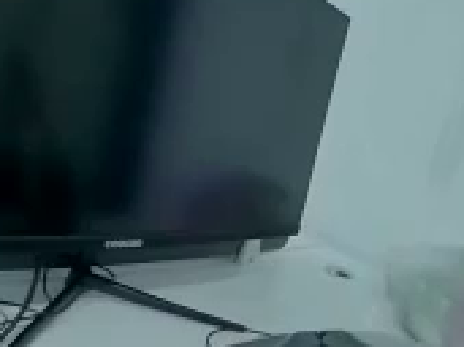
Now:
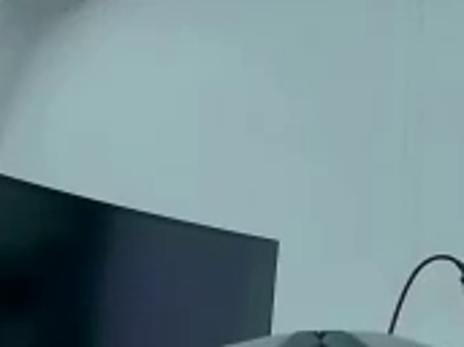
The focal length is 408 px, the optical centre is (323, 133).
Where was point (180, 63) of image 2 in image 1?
out of view
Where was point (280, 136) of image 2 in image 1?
out of view
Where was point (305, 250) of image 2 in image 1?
[363, 63]
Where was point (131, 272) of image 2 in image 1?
out of view
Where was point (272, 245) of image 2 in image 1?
[343, 21]
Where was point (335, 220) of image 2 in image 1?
[397, 38]
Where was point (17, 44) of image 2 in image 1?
out of view
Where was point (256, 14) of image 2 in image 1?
out of view
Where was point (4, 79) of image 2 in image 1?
out of view
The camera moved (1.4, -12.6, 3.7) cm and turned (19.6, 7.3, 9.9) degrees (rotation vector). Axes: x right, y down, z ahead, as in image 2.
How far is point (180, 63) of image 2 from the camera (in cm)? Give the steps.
Same point in image 1: out of view, so can't triangulate
Depth by eye ≈ 162.7 cm
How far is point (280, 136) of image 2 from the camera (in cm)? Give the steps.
Same point in image 1: out of view, so can't triangulate
Depth by eye ≈ 121.8 cm
